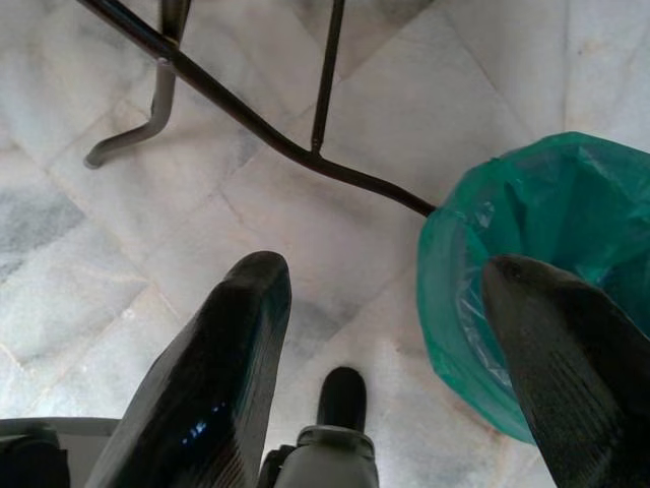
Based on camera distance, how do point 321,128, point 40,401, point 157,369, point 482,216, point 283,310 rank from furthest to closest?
1. point 40,401
2. point 321,128
3. point 482,216
4. point 283,310
5. point 157,369

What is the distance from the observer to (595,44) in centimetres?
74.7

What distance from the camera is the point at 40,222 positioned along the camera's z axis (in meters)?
0.72

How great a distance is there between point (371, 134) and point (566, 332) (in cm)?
68.1

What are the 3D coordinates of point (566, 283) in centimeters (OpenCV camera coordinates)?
(4.4, 0.8, 7.5)

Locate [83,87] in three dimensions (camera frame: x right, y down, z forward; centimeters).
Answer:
(-47.6, -29.7, 78.9)

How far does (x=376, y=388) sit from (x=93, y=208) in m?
0.57

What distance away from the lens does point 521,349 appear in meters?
0.08

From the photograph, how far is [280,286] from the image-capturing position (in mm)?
89

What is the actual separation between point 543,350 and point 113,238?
2.477 ft

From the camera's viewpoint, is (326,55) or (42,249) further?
(42,249)

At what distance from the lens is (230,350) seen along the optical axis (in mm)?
61

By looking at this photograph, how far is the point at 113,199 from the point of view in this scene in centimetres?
72.3

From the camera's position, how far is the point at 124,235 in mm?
705

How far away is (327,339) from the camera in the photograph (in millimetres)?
645

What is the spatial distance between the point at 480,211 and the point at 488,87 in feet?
1.48

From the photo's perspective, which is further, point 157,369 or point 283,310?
point 283,310
